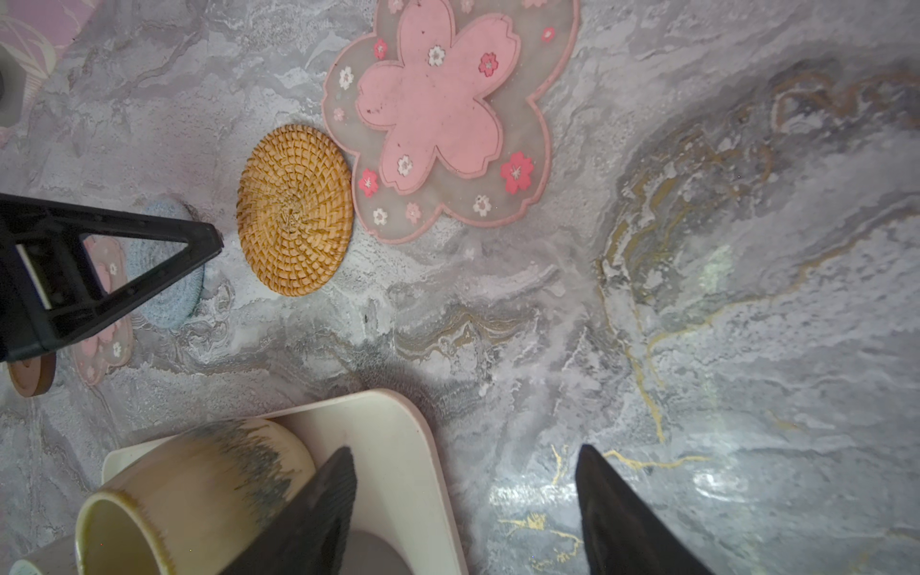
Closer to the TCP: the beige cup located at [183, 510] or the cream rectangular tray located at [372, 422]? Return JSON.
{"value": "cream rectangular tray"}
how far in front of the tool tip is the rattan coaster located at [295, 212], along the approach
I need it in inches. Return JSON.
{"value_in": 6.0}
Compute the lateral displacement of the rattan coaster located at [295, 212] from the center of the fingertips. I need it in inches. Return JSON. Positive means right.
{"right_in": -4.3}
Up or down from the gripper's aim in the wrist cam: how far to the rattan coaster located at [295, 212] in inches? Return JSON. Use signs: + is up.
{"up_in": 1.1}
